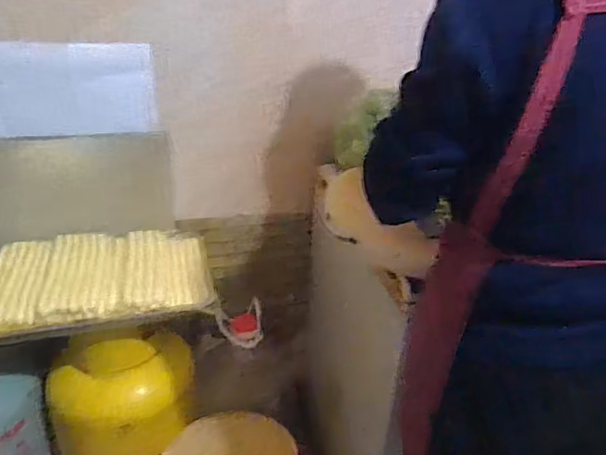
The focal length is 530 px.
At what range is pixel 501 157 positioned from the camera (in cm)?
58.9

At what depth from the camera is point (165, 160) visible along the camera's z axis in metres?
1.29

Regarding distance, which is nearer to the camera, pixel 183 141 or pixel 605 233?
pixel 605 233

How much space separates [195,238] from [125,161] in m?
0.23

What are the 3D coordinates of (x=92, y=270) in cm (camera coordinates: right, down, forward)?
(-42.3, 8.9, 114.5)

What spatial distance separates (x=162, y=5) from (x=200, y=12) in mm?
79

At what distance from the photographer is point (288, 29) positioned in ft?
4.08

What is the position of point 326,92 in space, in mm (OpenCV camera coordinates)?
(62, -330, 1319)

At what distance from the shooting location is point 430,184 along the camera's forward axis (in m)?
0.65

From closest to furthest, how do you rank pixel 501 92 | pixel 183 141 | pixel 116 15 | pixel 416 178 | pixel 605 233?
pixel 501 92
pixel 416 178
pixel 605 233
pixel 116 15
pixel 183 141

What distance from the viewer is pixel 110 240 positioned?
49.68 inches

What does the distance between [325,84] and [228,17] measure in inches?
10.40

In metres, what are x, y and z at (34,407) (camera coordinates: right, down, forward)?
(-0.569, 0.387, 1.207)

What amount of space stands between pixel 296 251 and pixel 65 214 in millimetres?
549

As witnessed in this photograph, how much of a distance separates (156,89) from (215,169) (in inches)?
8.92

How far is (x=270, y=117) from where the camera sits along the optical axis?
1.32m

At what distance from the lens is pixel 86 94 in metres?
1.16

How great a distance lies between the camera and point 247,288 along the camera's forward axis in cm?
142.9

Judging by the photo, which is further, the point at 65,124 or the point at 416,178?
the point at 65,124

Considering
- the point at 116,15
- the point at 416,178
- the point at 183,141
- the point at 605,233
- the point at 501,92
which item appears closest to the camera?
the point at 501,92

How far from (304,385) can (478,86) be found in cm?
110.6

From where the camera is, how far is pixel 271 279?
57.09 inches
